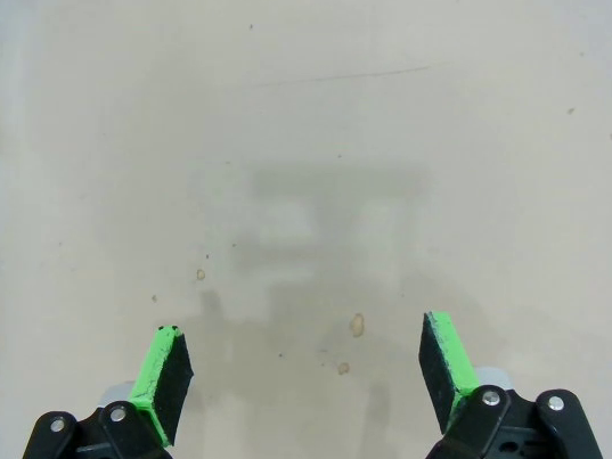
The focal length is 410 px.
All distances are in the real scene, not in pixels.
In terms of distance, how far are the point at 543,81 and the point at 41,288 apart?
0.955ft

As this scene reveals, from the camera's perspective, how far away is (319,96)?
18.7 cm

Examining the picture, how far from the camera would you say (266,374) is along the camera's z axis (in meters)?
0.191

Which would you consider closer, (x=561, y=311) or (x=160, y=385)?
(x=160, y=385)

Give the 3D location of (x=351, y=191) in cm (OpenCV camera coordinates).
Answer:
(2.1, -1.7, 18.9)

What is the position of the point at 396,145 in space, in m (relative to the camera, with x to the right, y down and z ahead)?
(0.042, -0.039, 0.188)

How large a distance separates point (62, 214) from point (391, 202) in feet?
0.540

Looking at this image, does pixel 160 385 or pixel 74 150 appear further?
pixel 74 150

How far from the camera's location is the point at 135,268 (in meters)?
0.188

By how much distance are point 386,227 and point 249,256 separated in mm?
65

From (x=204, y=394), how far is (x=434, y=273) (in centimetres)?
12.7

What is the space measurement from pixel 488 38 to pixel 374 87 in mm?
72

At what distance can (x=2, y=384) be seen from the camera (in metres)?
0.189

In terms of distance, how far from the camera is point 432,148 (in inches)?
7.43

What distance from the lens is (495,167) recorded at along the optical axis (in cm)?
18.9

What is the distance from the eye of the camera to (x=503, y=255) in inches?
7.50

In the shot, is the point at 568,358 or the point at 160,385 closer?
the point at 160,385

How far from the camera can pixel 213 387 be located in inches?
7.51

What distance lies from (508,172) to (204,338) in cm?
17.1

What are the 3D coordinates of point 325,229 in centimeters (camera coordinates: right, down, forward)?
(0.9, 0.0, 18.9)

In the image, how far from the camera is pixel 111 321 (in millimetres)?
189
